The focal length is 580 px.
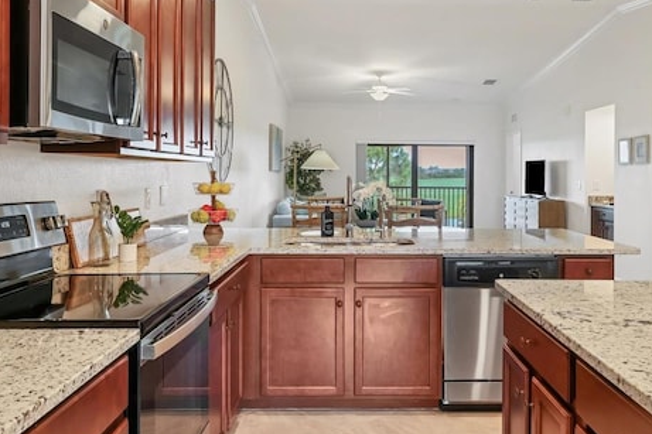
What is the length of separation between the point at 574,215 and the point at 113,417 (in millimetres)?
7115

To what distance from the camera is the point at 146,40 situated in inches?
89.6

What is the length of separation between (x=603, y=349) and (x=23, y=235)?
1683 millimetres

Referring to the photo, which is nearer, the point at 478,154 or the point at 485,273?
the point at 485,273

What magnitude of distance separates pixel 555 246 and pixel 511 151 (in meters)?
7.72

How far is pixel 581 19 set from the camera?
5680mm

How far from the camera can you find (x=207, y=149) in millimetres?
3205

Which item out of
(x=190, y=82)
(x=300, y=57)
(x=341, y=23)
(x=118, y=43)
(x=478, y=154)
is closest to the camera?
(x=118, y=43)

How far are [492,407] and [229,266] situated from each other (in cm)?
164

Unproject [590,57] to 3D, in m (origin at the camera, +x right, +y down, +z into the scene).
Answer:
(3.10, -1.87, 6.55)

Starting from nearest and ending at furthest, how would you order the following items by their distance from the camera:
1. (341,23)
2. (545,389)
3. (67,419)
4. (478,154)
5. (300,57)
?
(67,419) → (545,389) → (341,23) → (300,57) → (478,154)

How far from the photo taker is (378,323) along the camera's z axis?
3.07 m

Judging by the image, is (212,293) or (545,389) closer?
(545,389)

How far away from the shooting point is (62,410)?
108cm

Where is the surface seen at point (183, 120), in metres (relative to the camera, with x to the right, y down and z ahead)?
(-0.67, -0.46, 2.75)

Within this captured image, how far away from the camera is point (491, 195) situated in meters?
11.0

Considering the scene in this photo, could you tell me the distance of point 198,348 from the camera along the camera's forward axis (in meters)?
2.03

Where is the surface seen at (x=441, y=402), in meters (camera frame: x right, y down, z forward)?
(0.62, 0.98, 3.10)

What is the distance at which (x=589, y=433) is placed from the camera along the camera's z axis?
1.28 metres

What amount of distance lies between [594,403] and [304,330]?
1.99 metres

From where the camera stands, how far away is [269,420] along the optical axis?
307cm

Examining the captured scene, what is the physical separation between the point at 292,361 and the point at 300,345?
10 centimetres

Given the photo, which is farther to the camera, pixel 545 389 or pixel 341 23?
pixel 341 23
